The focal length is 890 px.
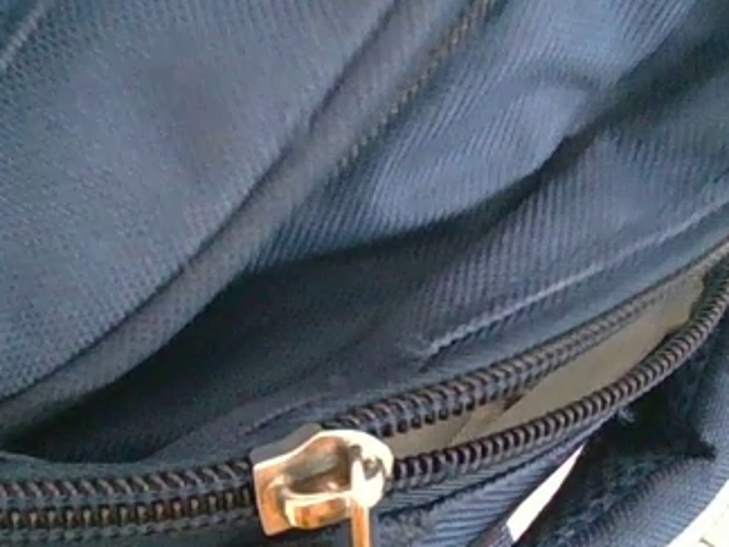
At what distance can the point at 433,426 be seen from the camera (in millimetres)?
100

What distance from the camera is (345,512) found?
0.085m

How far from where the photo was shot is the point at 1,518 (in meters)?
0.093

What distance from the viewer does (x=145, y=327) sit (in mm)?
103

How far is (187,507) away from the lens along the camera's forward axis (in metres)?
0.096

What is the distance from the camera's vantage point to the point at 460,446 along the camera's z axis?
4.09 inches

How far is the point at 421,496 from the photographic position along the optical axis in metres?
0.103

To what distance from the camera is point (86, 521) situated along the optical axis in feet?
0.311

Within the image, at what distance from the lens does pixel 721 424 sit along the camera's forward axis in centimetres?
15.1
